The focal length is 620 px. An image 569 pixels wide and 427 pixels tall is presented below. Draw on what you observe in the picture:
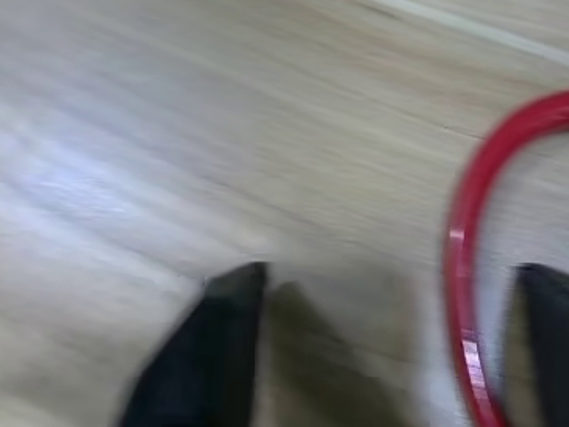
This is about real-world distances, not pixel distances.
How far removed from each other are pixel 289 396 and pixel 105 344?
0.040 m

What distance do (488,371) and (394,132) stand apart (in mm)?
52

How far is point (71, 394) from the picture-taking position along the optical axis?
12.8 cm

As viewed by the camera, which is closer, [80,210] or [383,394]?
[383,394]

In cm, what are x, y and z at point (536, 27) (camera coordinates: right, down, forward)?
(5.3, -3.9, 12.7)

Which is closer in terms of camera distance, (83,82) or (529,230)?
(529,230)

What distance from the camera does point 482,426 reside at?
0.356 feet

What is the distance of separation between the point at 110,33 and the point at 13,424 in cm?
8.7

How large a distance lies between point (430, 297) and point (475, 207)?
20mm

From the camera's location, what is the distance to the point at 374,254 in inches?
4.81

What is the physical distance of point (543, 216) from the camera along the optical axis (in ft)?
0.386

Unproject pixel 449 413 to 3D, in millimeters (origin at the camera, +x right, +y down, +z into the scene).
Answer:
(31, 38, 112)

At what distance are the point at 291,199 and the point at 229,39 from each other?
0.040m

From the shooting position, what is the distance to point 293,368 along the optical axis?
120mm

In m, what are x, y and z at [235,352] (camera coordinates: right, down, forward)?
(-0.007, 0.020, 0.088)

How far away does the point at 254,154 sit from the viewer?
0.437 feet

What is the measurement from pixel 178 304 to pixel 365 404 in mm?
43

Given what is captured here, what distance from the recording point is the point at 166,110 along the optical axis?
0.140 m

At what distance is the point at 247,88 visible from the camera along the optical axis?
0.451ft

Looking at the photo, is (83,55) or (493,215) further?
(83,55)

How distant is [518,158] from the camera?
0.399ft
